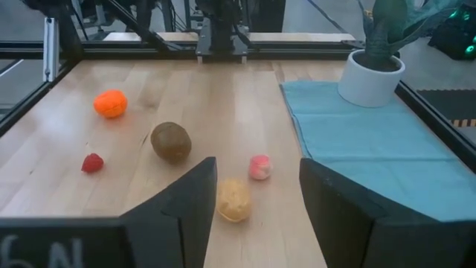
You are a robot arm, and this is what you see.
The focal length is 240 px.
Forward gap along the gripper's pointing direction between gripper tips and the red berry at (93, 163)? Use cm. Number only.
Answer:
19.5
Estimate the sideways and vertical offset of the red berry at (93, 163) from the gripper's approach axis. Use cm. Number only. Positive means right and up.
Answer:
[-20.6, -9.8]
